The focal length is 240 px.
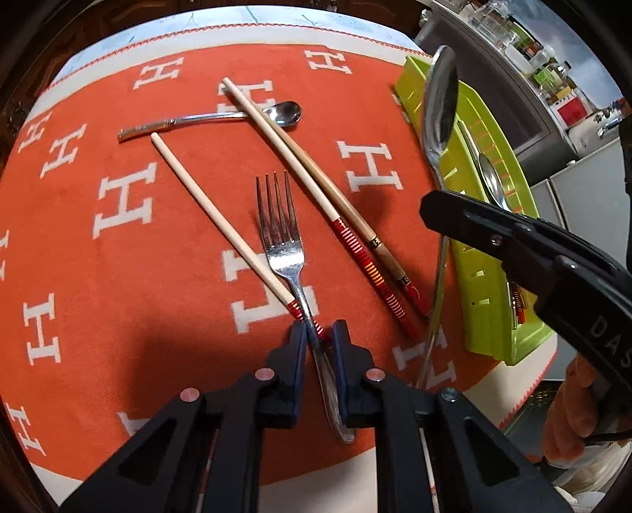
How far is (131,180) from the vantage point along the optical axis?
0.12 m

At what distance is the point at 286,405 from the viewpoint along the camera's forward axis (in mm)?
67

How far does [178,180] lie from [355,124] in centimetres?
14.3

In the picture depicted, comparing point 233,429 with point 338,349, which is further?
point 338,349

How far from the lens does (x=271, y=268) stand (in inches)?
5.14

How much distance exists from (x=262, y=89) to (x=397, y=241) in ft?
0.54

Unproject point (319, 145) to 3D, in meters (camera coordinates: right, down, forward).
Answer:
(0.003, -0.088, 0.159)

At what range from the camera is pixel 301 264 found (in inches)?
5.29

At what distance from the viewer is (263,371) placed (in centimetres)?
7.7

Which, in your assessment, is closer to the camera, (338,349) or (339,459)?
(338,349)

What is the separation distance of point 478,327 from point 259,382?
155 millimetres

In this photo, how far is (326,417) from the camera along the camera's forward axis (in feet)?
0.40

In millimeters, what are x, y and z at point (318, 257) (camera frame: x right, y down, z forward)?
(2, -6, 141)

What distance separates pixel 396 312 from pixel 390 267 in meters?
0.03

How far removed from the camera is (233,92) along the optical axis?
14.2 cm

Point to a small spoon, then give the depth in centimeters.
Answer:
[219,116], 14.1 centimeters

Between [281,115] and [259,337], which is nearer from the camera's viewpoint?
[259,337]

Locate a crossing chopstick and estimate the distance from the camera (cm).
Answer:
(221, 218), 12.6 cm

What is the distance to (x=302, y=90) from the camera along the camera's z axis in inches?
6.67

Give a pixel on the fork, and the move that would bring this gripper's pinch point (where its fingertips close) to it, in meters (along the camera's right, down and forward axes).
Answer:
(281, 237), offset (-0.018, -0.052, 0.005)
